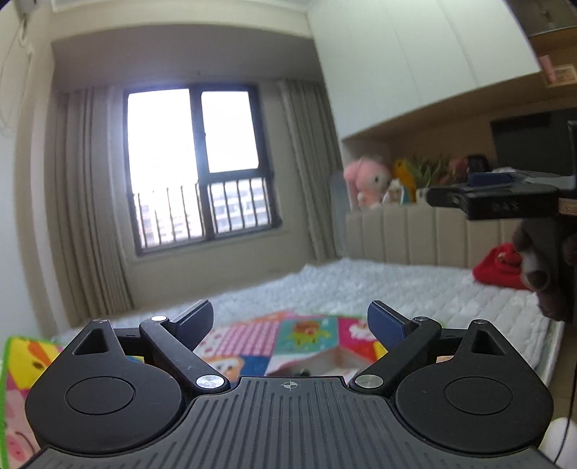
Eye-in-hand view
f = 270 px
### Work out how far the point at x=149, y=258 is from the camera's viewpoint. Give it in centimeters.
199.6 centimeters

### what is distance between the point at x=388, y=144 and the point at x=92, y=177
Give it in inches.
96.0 inches

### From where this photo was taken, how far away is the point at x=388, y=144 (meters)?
2.094 meters

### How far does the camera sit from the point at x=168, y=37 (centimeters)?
143.4 centimeters

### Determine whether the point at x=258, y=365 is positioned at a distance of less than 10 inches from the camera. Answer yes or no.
No

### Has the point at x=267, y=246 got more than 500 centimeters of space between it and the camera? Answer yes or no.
No

